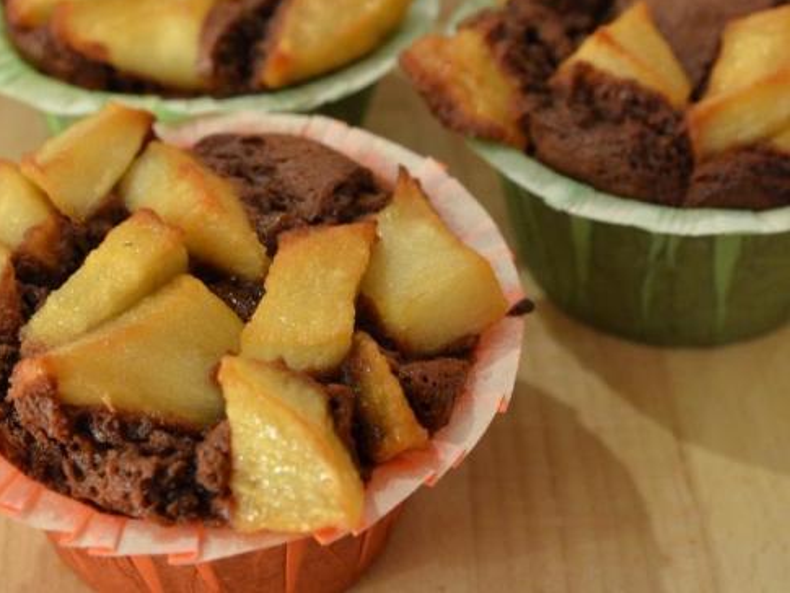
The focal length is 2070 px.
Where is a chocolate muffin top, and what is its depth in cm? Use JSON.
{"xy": [191, 320], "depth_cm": 24.1}
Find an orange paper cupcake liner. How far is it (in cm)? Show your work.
Position in the image: (225, 544)
Endpoints: (59, 544), (513, 271)
Size in pixels = √((513 - 59)² + (544 - 271)²) = 530 px
True size ≈ 6.2 cm
Distance from the camera = focal length × true size / size in pixels = 2070 × 6.2 / 530 = 24.2 cm
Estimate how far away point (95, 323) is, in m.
0.243
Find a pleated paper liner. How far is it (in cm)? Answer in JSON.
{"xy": [87, 101], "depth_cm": 30.4}
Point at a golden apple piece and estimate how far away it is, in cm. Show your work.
Position in the image: (145, 359)
Endpoints: (10, 391), (238, 336)
Size in pixels = √((238 - 10)² + (391 - 336)²) = 235 px
True size ≈ 2.7 cm
Distance from the camera = focal length × true size / size in pixels = 2070 × 2.7 / 235 = 23.8 cm
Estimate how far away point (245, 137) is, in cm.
28.0
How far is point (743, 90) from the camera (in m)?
0.271
